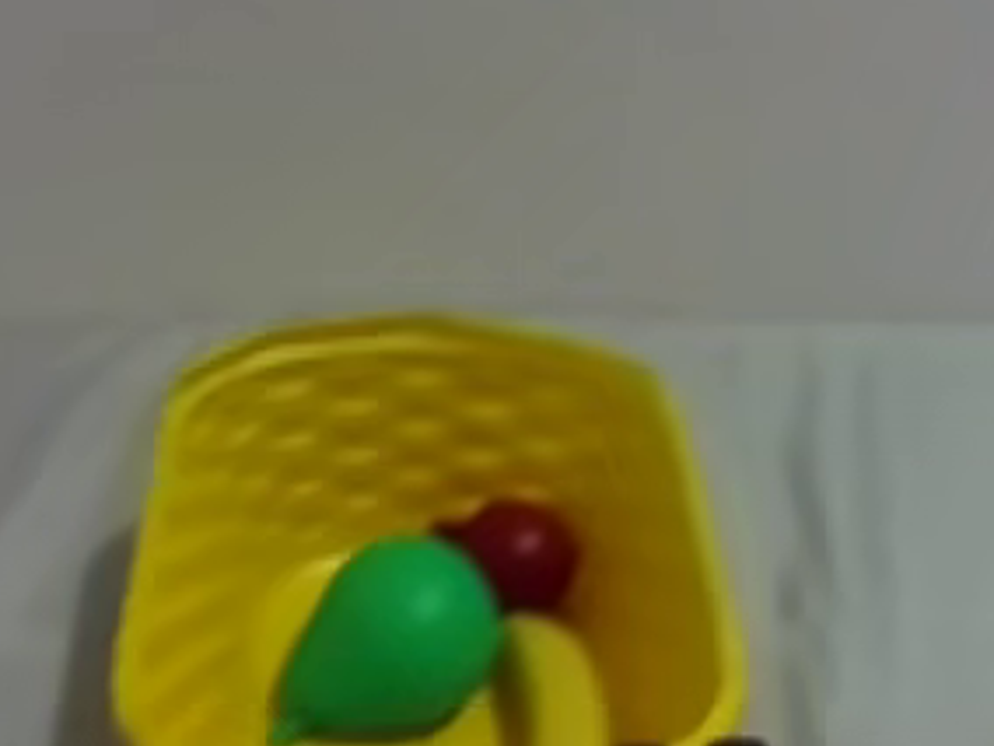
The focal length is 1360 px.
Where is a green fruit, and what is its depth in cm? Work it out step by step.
Pixel: (400, 642)
Edges: (294, 647), (499, 629)
Size in the image = √((499 − 294)² + (647 − 629)²) = 206 px
Real size ≈ 8.0 cm
Distance from the camera = focal length × real size / size in the image = 1360 × 8.0 / 206 = 52.8 cm
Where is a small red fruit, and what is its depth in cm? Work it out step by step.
Pixel: (516, 537)
Edges: (484, 509), (561, 595)
Size in the image = √((561 − 484)² + (595 − 509)²) = 115 px
Real size ≈ 4.7 cm
Distance from the camera = focal length × real size / size in the image = 1360 × 4.7 / 115 = 55.6 cm
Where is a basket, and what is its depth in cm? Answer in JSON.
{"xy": [351, 425], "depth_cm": 53.5}
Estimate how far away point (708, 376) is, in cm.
71.4
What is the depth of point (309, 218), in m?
0.70
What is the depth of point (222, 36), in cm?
63.5
